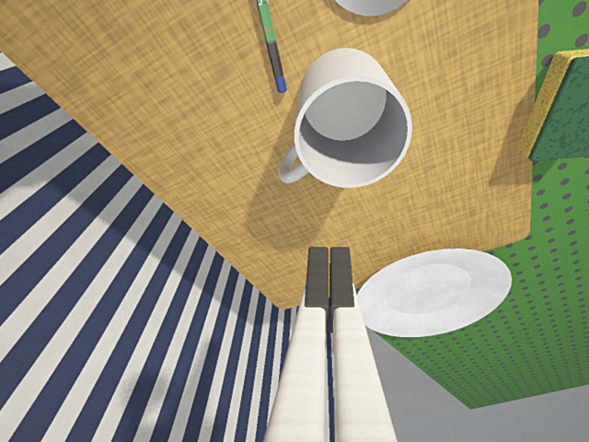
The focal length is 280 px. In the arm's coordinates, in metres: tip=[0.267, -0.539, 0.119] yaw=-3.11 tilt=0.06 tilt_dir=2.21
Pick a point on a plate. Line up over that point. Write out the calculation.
Plate: at (433, 292)
Going straight down, the gripper lands at: (321, 116)
Error right in the picture: about 0.183 m
Error up in the picture: about -0.290 m
Picture right, in the arm's axes = (cos(yaw), sin(yaw)) = (cos(-3.11), sin(-3.11)) = (-1.000, -0.032)
Picture up, in the arm's axes = (-sin(yaw), cos(yaw)) = (0.032, -1.000)
Move = error right * picture right + error up * picture up = 0.183 * (-1.000, -0.032) + (-0.290) * (0.032, -1.000) = (-0.192, 0.284) m
New position = tip + move = (0.267, -0.539) + (-0.192, 0.284) = (0.075, -0.255) m
Distance to move = sqrt((-0.192)^2 + 0.284^2) = 0.343 m
Already lined up (within 0.02 m)? 0.343 >= 0.02, so no
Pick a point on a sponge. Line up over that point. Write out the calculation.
Sponge: at (579, 100)
Going straight down, the gripper lands at: (321, 116)
Error right in the picture: about 0.219 m
Error up in the picture: about 0.022 m
Picture right, in the arm's axes = (cos(yaw), sin(yaw)) = (cos(-3.11), sin(-3.11)) = (-1.000, -0.032)
Picture up, in the arm's axes = (-sin(yaw), cos(yaw)) = (0.032, -1.000)
Move = error right * picture right + error up * picture up = 0.219 * (-1.000, -0.032) + 0.022 * (0.032, -1.000) = (-0.218, -0.029) m
New position = tip + move = (0.267, -0.539) + (-0.218, -0.029) = (0.049, -0.568) m
Distance to move = sqrt((-0.218)^2 + (-0.029)^2) = 0.220 m
Already lined up (within 0.02 m)? 0.220 >= 0.02, so no
